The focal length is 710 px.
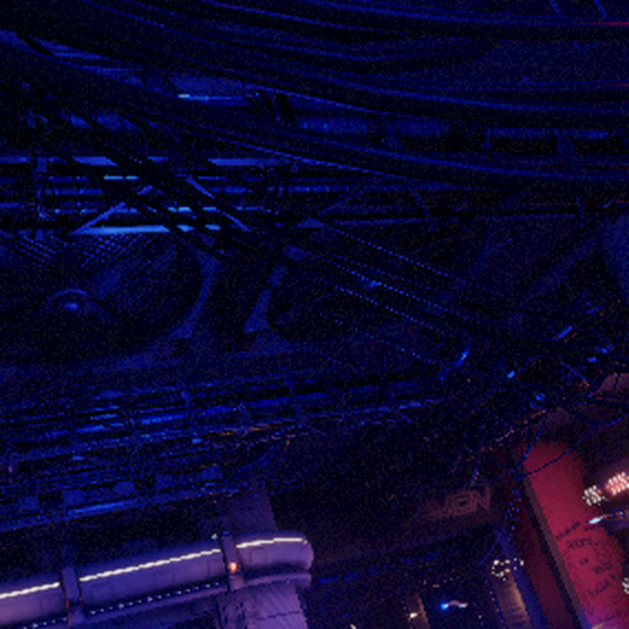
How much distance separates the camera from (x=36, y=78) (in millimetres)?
2720

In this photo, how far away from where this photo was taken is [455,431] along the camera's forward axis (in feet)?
78.1

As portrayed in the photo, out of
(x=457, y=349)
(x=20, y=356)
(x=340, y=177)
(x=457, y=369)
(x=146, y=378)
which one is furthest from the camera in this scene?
(x=457, y=349)

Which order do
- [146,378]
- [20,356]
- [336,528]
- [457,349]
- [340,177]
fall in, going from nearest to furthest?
[340,177], [20,356], [146,378], [457,349], [336,528]

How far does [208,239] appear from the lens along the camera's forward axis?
1157 cm

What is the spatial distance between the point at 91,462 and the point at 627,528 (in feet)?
96.8

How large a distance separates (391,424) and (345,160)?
23656 mm

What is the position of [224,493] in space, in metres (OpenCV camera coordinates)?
(-2.59, 5.13, 19.42)

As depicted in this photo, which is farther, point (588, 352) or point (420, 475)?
point (420, 475)

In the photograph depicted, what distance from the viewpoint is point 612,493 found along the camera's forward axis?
3467 cm

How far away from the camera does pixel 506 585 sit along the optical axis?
35.1 m

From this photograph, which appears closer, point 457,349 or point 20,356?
point 20,356

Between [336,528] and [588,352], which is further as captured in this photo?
[336,528]

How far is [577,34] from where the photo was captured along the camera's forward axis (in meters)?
4.30

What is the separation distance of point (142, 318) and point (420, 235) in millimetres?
5701

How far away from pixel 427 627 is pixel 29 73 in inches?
1735

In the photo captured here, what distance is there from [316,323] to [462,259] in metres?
3.38

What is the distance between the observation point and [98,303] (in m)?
13.0

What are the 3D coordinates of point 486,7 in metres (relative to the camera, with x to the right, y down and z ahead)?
(1.17, -2.05, 5.68)

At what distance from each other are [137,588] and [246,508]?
195 inches

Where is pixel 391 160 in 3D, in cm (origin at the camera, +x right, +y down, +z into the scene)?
(30, -59, 316)

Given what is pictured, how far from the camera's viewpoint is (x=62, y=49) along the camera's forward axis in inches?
374

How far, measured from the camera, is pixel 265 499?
2411 centimetres
